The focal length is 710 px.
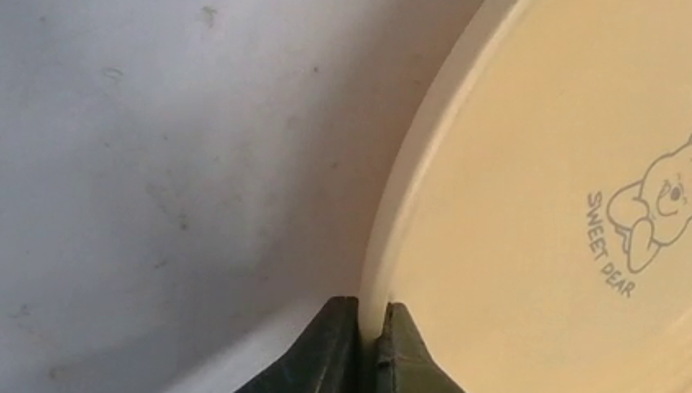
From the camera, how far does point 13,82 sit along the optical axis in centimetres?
11.4

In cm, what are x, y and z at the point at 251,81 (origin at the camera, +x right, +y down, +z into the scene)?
(-1.8, -2.2, 13.7)

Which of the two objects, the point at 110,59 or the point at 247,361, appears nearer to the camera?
the point at 110,59

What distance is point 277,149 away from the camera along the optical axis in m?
0.146

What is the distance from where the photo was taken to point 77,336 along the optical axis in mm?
135

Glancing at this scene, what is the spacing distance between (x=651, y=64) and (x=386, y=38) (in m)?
0.062

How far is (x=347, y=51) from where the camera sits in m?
0.147

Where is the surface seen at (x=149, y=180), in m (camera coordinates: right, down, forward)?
(-0.036, -0.003, 0.132)

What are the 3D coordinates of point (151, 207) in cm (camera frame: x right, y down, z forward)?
(-3.6, 0.2, 13.4)

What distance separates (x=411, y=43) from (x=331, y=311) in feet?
0.203

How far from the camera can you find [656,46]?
157 mm

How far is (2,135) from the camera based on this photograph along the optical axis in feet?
0.379

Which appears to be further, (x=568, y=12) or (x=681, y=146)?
(x=681, y=146)

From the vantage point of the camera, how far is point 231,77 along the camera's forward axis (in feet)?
0.440

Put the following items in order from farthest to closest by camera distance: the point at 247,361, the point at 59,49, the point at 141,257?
the point at 247,361, the point at 141,257, the point at 59,49

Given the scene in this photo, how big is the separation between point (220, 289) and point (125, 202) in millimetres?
29

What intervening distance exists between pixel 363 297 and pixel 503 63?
0.174 feet

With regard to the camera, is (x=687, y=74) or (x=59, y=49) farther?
(x=687, y=74)

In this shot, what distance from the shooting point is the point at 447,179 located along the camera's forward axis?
5.62 inches

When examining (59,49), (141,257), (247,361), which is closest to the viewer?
(59,49)

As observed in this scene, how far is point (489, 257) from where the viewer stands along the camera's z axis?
0.526 feet

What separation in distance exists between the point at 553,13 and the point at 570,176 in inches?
1.60
